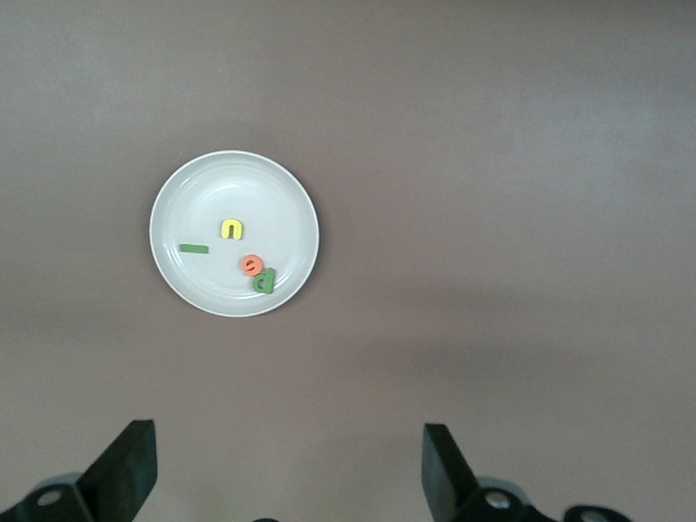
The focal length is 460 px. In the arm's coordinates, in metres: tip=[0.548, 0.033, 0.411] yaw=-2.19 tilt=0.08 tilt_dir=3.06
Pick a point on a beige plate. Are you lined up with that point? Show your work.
Beige plate: pixel (197, 196)
Where the gripper would land: (297, 255)
Offset right in the picture ~ -0.117 m
Offset up in the picture ~ 0.074 m
Picture right, in the arm's axes = (cos(yaw), sin(yaw)) = (cos(-2.19), sin(-2.19)) = (-0.580, -0.814)
Picture up, in the arm's axes = (-sin(yaw), cos(yaw)) = (0.814, -0.580)
Move = offset right * picture right + offset up * picture up = -0.117 * (-0.580, -0.814) + 0.074 * (0.814, -0.580) = (0.128, 0.052) m
New position = tip + move = (0.548, 0.033) + (0.128, 0.052) = (0.676, 0.085) m
Distance to move = sqrt(0.128**2 + 0.052**2) = 0.138 m
Lined up (within 0.02 m)? 0.138 >= 0.02, so no
